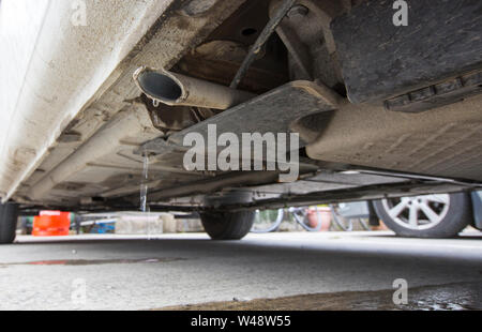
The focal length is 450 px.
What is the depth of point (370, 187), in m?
1.774
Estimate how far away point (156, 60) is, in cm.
96.5
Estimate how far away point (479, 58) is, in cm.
83.1
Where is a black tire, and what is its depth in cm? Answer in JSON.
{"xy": [438, 229], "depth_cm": 283.5}
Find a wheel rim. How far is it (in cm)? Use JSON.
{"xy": [418, 210], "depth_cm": 297.1}
